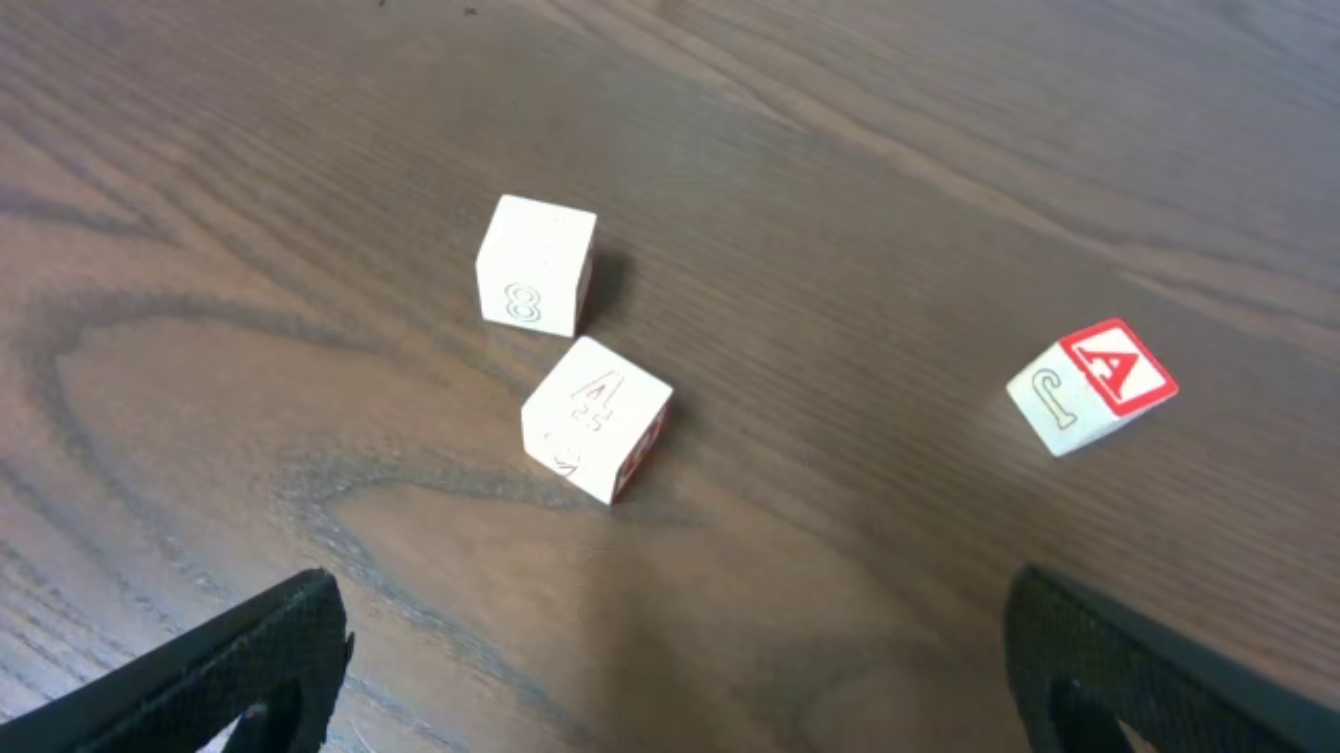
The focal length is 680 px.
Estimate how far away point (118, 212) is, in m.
0.222
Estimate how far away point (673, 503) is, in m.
0.199
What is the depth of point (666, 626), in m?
0.182
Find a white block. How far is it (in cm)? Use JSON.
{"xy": [593, 411], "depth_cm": 17.5}
